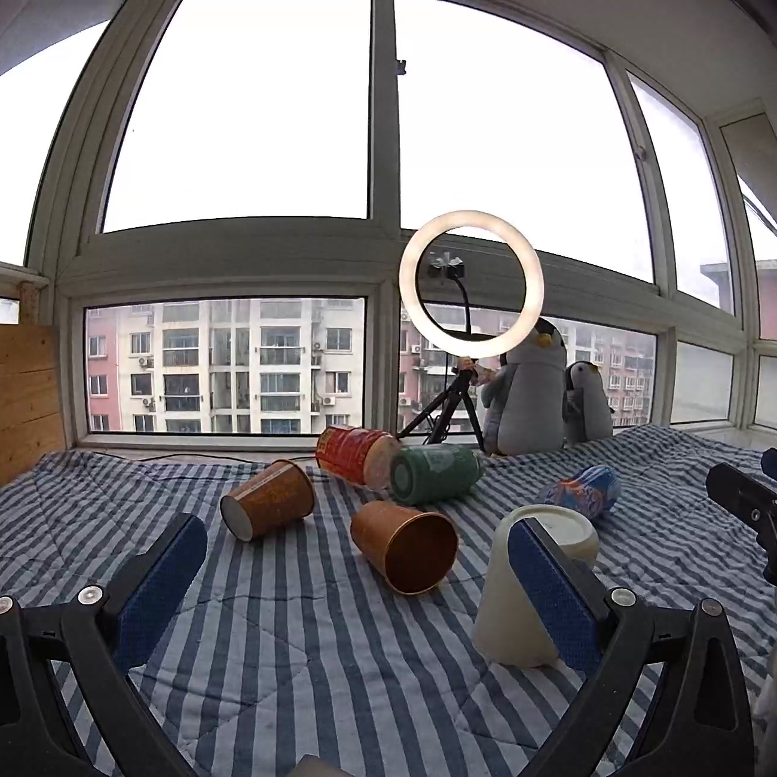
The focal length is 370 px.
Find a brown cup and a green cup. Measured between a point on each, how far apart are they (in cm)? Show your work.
Brown cup: pixel (274, 497), depth ≈ 36.4 cm
Green cup: pixel (424, 473), depth ≈ 45.0 cm
Difference in the image plane ≈ 16.8 cm
Depth difference = 45.0 - 36.4 = 8.6 cm
Straight-line distance = sqrt(difference in the image plane^2 + depth difference^2) = sqrt(16.8^2 + 8.6^2) = 18.9 cm
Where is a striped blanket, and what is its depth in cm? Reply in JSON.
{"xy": [288, 654], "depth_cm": 20.5}
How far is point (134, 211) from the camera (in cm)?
60.6
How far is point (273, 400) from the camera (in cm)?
76.5
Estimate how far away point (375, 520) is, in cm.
31.0
